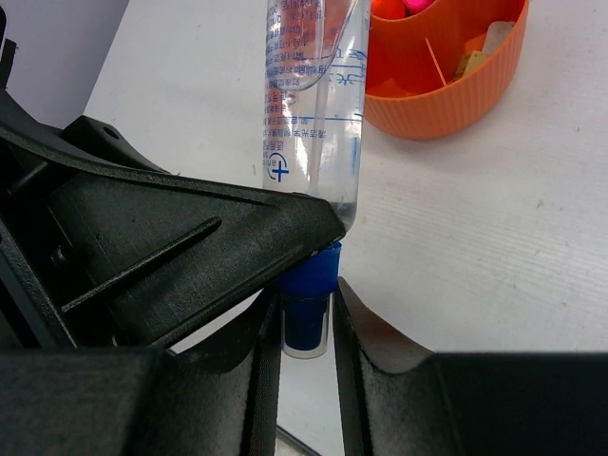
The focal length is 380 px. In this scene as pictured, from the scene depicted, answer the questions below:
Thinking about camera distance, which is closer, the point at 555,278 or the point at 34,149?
the point at 34,149

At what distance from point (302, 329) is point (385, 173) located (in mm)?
250

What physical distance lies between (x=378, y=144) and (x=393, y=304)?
0.495 ft

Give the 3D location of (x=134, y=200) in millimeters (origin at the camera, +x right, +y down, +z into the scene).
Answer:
(-50, -9, 106)

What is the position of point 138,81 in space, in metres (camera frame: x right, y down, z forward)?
(-0.252, -0.222, 0.537)

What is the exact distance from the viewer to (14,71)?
535mm

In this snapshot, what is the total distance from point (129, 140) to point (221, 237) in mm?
490

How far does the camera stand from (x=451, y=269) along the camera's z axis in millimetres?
310

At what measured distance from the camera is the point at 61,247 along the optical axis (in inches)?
4.14

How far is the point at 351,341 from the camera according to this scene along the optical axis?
88 millimetres

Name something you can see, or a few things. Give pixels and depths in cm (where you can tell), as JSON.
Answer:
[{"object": "tan block", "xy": [467, 62]}, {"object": "organizer", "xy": [446, 95], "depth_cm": 25.2}, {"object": "blue cap", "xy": [306, 304], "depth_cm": 12.5}]

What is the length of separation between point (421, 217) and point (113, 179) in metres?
0.271

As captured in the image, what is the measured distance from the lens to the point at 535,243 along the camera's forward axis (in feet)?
0.943

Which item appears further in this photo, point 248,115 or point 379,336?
point 248,115

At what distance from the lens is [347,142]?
11.6 centimetres

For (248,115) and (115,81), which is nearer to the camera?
(248,115)

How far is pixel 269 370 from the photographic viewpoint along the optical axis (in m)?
0.093

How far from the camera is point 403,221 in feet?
1.096
